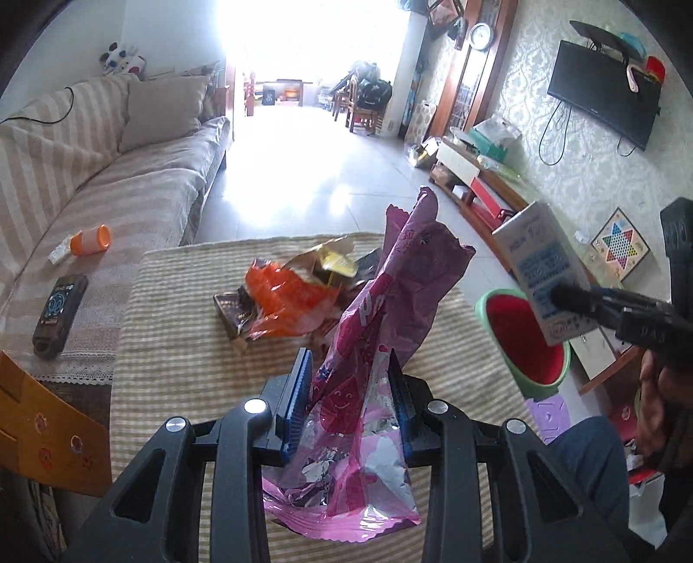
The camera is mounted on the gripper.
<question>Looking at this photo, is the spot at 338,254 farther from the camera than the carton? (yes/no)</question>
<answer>Yes</answer>
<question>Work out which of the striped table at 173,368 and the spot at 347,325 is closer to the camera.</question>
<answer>The spot at 347,325</answer>
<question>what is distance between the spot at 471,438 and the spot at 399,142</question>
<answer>125 inches</answer>
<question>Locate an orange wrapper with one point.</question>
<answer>290,303</answer>
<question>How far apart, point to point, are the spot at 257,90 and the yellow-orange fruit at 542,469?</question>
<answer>Not visible</answer>
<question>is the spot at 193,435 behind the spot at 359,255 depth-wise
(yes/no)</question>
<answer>No</answer>
